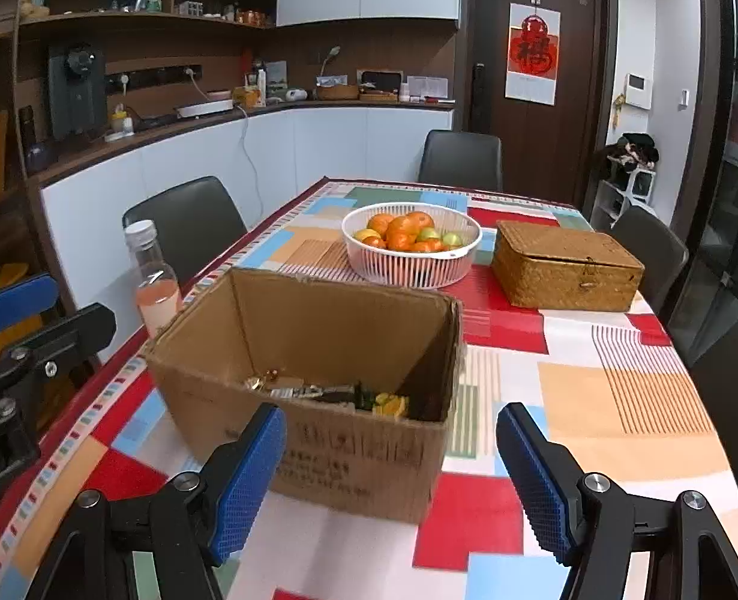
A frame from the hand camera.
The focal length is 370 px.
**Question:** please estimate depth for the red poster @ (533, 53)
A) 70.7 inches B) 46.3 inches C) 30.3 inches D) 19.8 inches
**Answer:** A)

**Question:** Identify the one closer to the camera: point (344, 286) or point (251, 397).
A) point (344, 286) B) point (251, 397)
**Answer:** B)

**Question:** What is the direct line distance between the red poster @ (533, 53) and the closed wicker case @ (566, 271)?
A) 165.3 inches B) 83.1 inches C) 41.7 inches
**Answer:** B)

